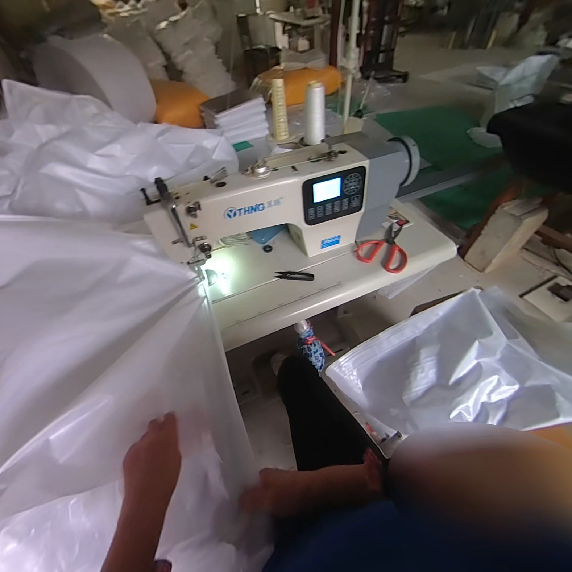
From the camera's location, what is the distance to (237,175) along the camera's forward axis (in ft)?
1.696

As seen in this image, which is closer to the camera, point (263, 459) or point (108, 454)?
point (108, 454)

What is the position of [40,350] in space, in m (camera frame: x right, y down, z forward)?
(-0.445, 0.117, 0.465)

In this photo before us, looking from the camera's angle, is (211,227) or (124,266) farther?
(124,266)

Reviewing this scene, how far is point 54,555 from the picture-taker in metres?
0.430

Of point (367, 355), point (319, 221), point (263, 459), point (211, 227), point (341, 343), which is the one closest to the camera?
point (211, 227)

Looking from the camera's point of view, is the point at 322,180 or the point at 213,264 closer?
the point at 322,180

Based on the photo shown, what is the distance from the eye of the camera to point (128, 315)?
558 mm

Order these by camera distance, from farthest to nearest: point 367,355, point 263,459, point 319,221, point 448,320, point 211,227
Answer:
point 263,459 > point 367,355 > point 448,320 > point 319,221 > point 211,227

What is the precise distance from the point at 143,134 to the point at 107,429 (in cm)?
107.2

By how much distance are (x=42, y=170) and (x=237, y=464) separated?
3.319 ft

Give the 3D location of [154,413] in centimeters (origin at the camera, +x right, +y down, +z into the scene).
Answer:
(-23.6, 23.0, 46.1)

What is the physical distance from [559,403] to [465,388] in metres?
0.169

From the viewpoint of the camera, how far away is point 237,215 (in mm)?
517

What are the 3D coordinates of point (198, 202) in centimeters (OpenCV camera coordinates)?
(-15.8, -15.1, 46.3)

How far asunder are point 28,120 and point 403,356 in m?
1.774

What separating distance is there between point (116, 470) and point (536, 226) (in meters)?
1.949

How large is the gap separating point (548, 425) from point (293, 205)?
2.451ft

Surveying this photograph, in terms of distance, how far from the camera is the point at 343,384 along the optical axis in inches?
32.61

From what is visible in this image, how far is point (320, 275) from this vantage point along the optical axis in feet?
2.078

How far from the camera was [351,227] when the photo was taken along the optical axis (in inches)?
25.96

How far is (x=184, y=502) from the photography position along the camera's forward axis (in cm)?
41.7

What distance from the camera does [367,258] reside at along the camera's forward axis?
650 mm
